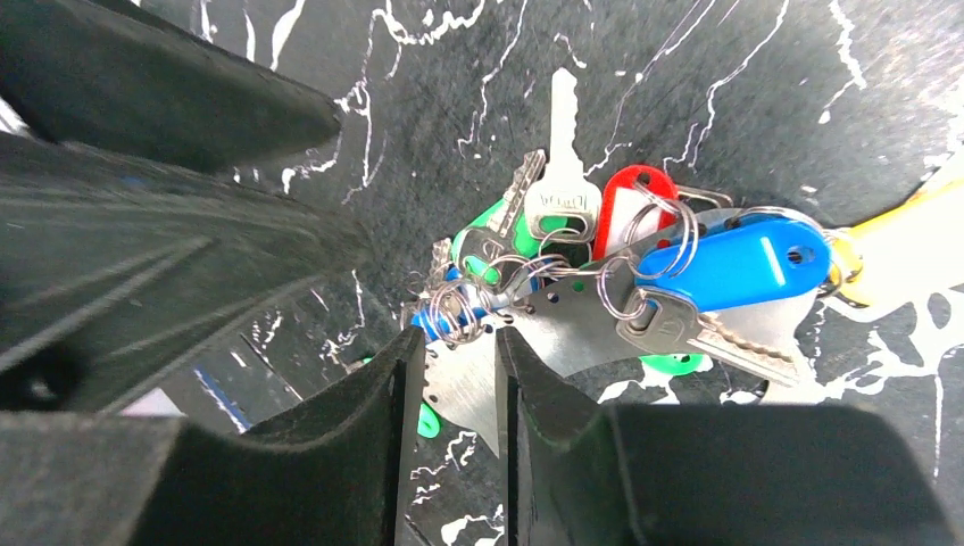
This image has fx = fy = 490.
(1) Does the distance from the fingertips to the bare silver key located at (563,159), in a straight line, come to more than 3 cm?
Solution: Yes
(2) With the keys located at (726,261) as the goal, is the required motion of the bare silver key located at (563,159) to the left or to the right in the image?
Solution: Right
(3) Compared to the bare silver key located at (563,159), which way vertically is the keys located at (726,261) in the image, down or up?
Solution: Down
